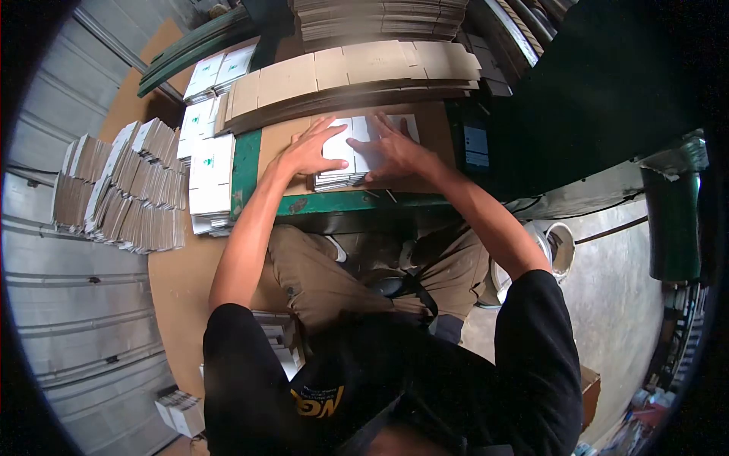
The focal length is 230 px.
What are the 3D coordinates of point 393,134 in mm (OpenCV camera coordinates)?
(65, -181, 435)

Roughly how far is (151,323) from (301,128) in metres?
2.016

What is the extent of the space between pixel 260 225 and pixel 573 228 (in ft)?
6.331

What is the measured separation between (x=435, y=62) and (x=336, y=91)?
26.2 centimetres

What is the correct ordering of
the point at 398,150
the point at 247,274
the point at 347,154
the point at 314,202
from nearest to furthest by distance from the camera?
the point at 247,274 → the point at 398,150 → the point at 347,154 → the point at 314,202

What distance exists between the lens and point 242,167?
22.46 inches

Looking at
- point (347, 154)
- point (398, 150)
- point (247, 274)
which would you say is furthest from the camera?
point (347, 154)

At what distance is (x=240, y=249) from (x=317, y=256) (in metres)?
0.312

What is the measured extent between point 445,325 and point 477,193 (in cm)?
34.6

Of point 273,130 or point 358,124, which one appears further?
point 273,130

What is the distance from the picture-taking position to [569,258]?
0.948 meters

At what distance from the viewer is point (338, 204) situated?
0.541 meters

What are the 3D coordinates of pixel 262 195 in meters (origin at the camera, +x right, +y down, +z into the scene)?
(-0.163, -0.051, 0.364)

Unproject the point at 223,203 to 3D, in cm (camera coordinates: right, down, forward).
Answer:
(-36.7, -6.2, 54.6)

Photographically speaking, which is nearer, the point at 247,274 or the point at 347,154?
the point at 247,274

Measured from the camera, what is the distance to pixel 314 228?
3.659 feet

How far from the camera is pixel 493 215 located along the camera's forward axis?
0.316 metres

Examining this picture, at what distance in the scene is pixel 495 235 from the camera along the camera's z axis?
30.9cm

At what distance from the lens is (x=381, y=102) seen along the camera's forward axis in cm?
53.5

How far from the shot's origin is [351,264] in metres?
1.165

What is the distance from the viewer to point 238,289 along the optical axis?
0.298 meters

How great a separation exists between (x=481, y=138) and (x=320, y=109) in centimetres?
43.0
